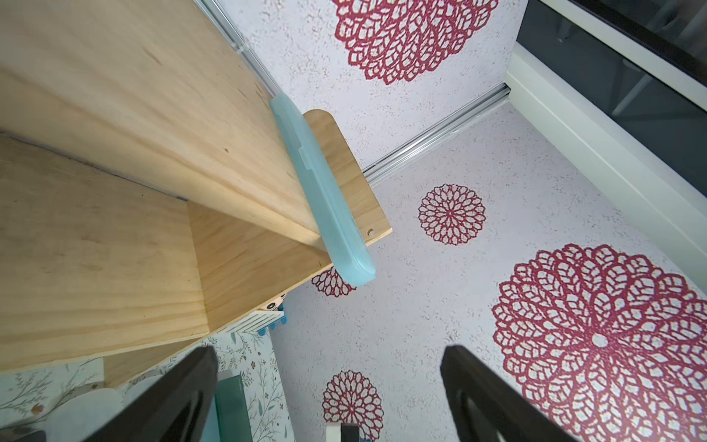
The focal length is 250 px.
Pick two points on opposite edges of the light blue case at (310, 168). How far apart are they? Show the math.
Physical span ≈ 20.9 cm
Opposite edges: (277, 96), (363, 284)
Span in pixels = √((363 - 277)² + (284 - 96)²) = 207 px
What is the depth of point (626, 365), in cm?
49.8
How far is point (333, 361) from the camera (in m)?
0.719
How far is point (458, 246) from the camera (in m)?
0.674
